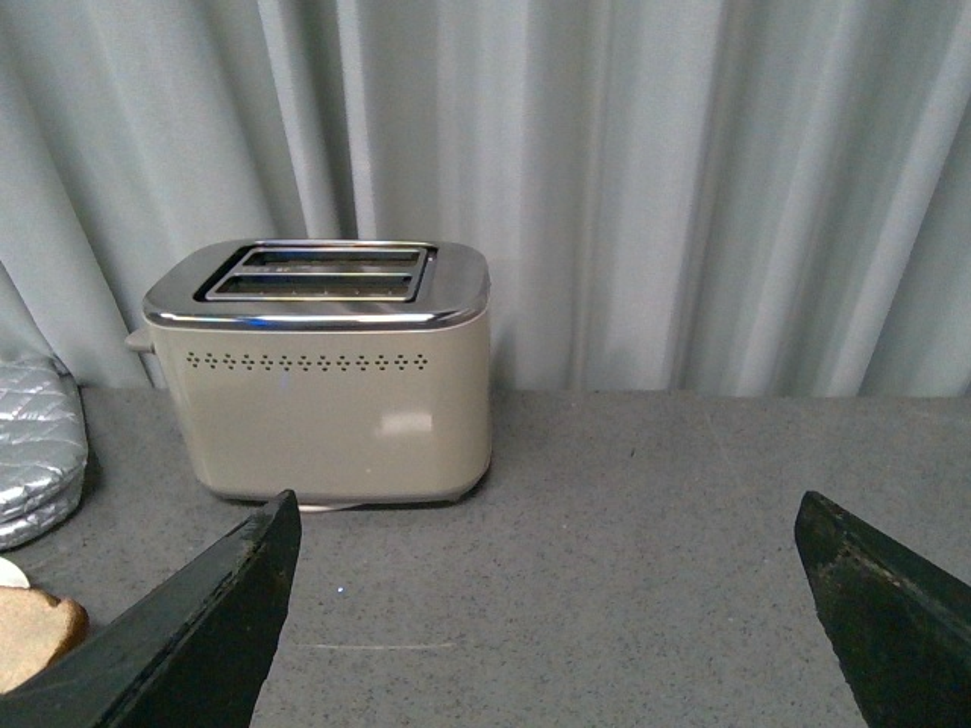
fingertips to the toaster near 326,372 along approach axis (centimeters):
29.0
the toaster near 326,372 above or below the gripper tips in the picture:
above
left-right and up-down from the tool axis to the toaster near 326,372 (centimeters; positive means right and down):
[-12.0, 14.2]
